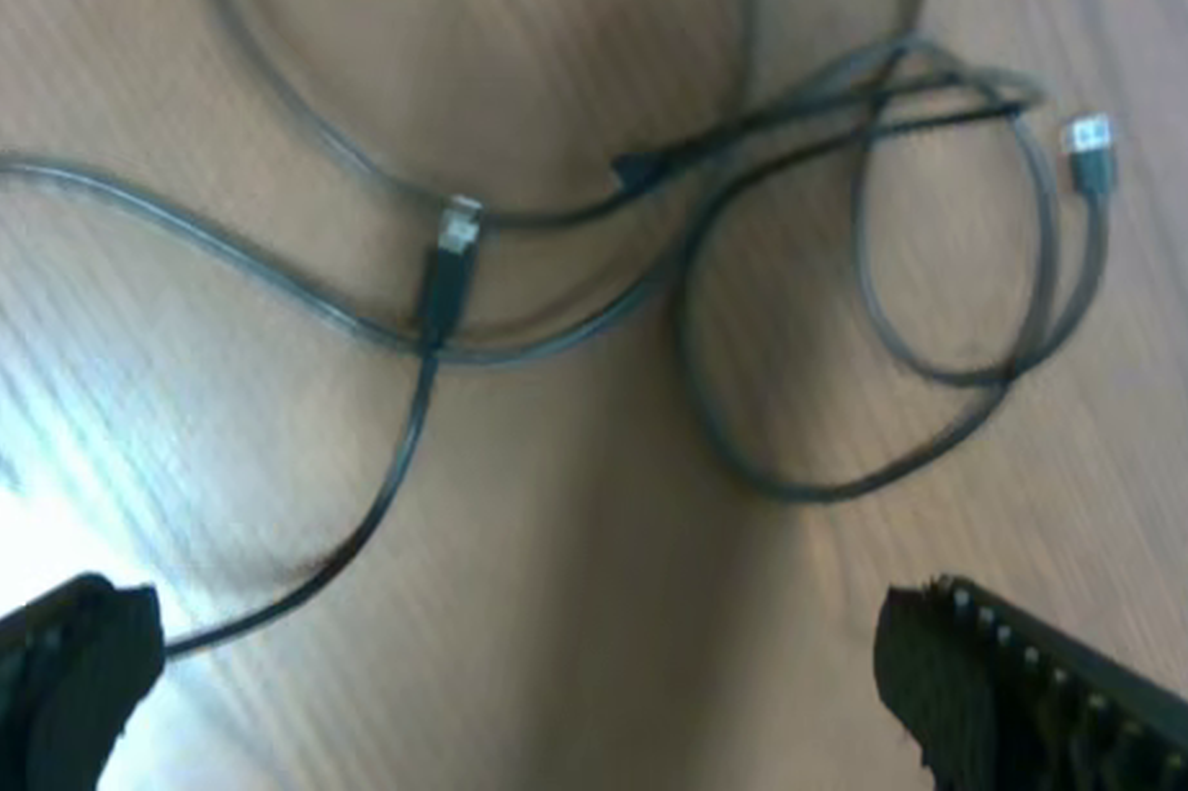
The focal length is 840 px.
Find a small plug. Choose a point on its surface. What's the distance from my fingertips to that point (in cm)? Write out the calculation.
Where the fingertips would meet: pixel (518, 624), depth: about 9.5 cm
Small plug: pixel (1091, 148), depth: about 34.0 cm
Forward = object depth - fingertip depth = 34.0 - 9.5 = 24.5 cm
Right of the fingertips: about 23.2 cm
Down from the fingertips: about -10.7 cm
Distance = sqrt(forward^2 + right^2 + down^2) = sqrt(24.5^2 + 23.2^2 + (-10.7)^2) = 35.4 cm
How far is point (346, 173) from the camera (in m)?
0.254
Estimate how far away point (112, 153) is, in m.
0.234
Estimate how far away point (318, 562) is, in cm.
25.2
